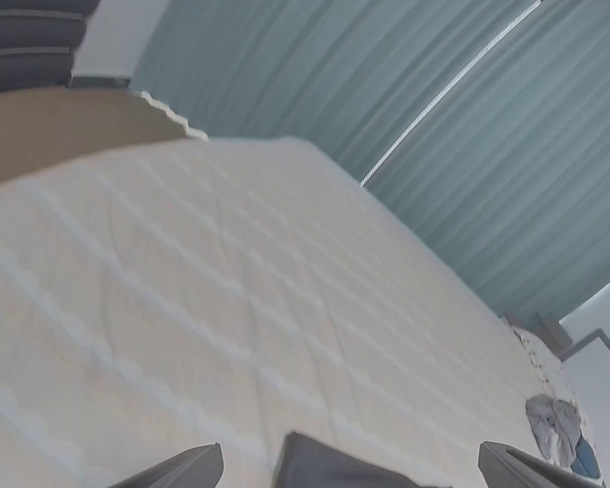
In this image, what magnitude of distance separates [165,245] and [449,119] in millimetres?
1517

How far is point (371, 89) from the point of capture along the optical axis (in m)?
1.403

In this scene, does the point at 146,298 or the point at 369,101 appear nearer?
the point at 146,298

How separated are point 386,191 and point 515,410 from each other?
49.85 inches

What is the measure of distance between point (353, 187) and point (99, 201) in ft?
3.215

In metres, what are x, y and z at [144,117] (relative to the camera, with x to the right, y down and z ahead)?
(-0.936, -0.771, 1.556)

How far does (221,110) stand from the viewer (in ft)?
5.403

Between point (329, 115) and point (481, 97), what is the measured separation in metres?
0.795

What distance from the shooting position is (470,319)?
0.859 metres

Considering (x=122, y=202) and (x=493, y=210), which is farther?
(x=493, y=210)

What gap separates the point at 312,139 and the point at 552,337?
1989 mm

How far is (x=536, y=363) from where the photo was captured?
1055 millimetres

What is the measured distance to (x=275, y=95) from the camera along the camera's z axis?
1.542 m

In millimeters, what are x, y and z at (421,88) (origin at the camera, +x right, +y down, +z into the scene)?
(560, -824, 1332)

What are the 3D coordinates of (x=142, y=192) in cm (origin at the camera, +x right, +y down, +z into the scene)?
(-20.8, -7.3, 35.0)

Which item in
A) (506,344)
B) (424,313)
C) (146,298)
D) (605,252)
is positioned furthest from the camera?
(605,252)

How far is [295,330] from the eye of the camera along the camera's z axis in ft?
1.051

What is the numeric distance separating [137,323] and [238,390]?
0.104m

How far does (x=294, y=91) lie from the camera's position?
1.509m

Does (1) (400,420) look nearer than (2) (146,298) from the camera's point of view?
No

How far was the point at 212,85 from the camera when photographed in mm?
1605

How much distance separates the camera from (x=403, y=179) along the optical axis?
1517 mm

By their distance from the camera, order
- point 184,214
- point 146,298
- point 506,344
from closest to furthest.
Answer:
point 146,298 → point 184,214 → point 506,344
